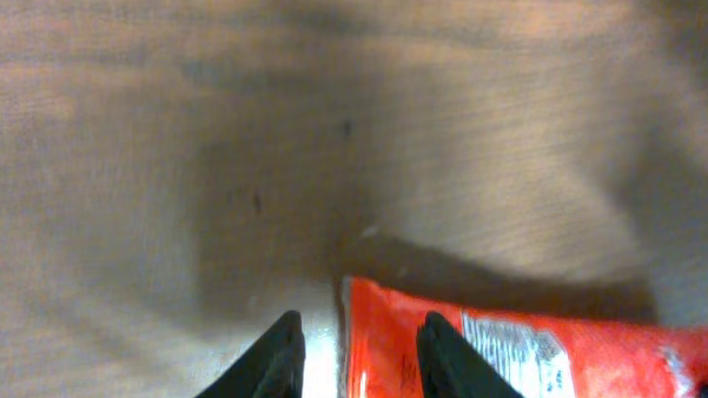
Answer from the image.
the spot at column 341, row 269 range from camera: 13 cm.
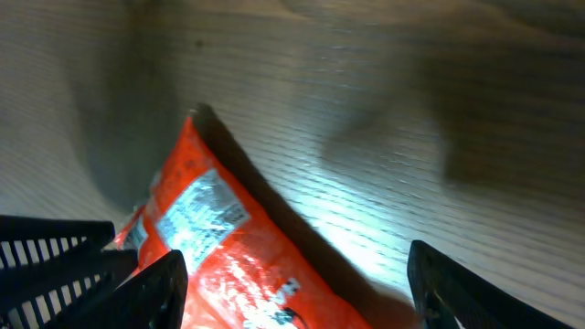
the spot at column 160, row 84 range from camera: 17 cm.
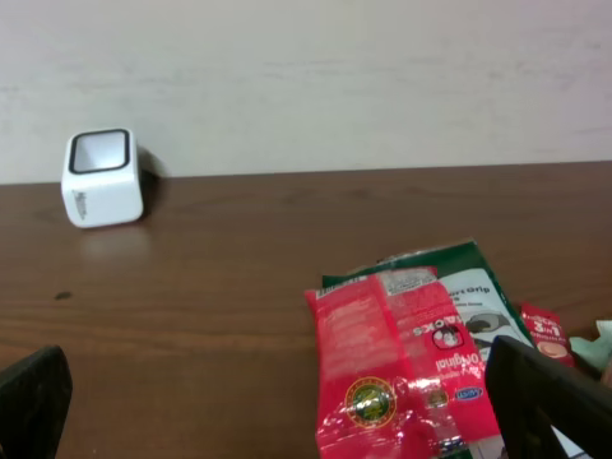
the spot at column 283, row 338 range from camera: 33 cm.
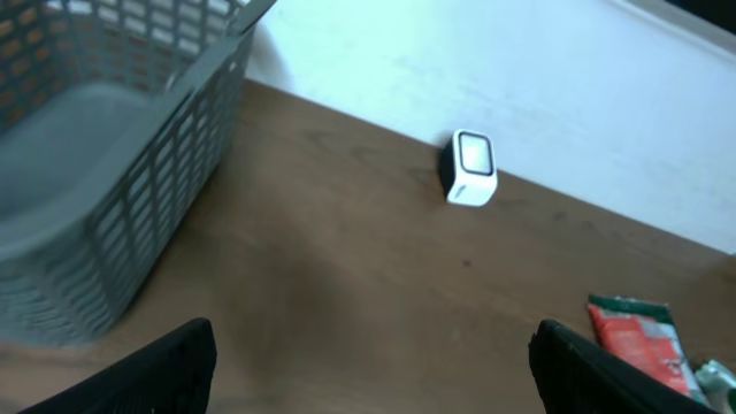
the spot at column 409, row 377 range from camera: 48 cm.
